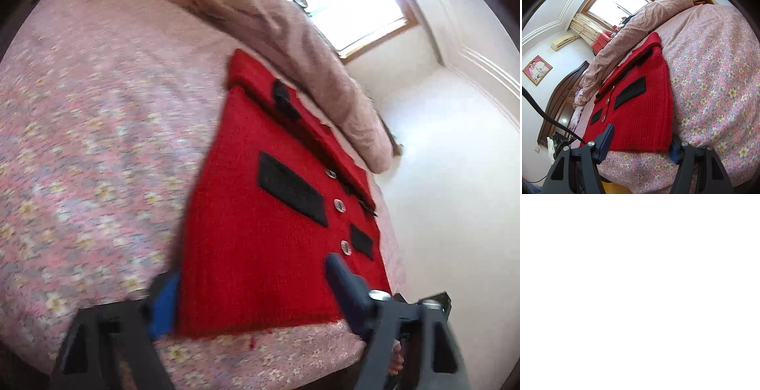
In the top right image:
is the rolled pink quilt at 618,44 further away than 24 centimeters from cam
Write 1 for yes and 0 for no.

1

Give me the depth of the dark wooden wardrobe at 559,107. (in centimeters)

Approximately 116.4 centimeters

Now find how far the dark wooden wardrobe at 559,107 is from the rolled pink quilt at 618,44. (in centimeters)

Approximately 148.4 centimeters

